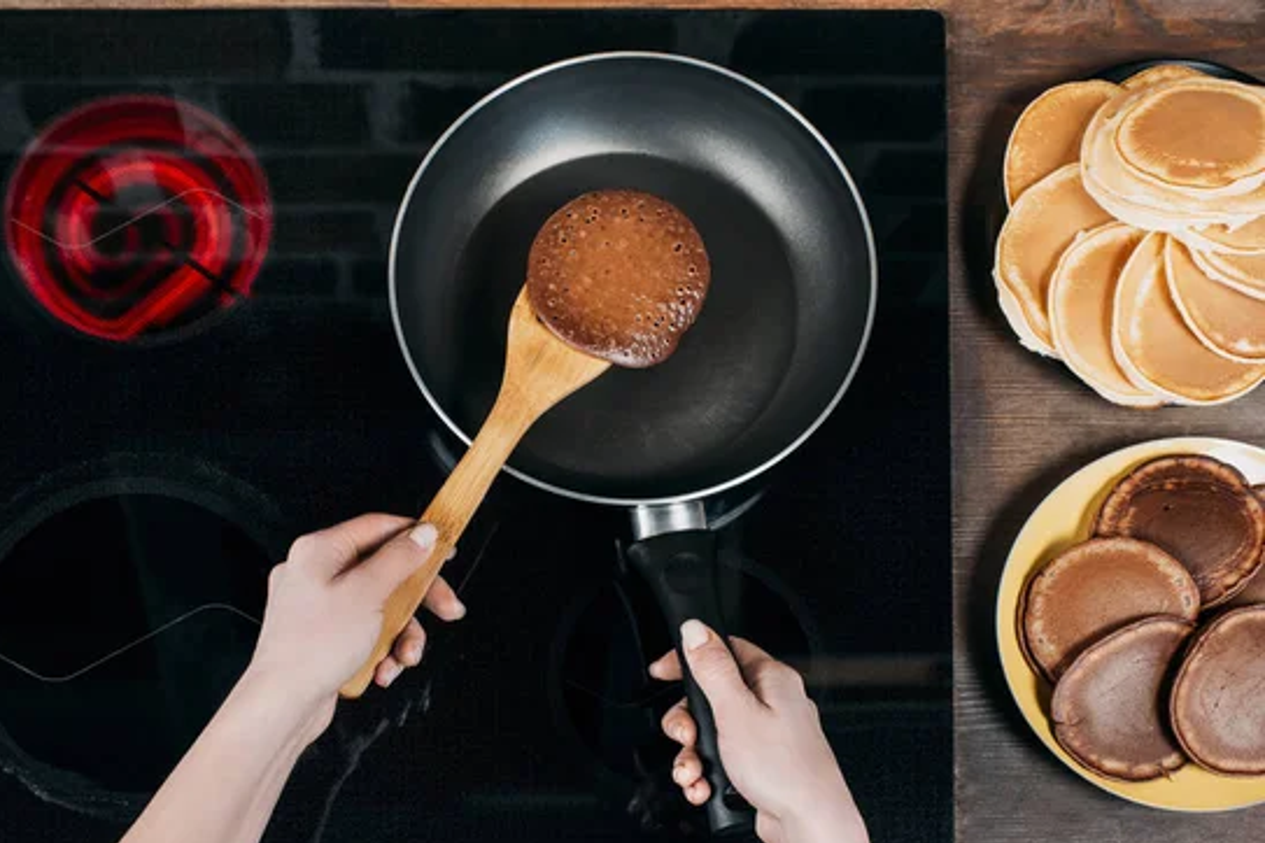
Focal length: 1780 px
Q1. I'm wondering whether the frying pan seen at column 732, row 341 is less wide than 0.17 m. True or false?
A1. False

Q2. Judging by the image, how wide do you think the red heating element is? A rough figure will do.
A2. 0.15 m

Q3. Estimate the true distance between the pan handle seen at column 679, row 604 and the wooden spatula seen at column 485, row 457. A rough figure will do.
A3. 0.12 m

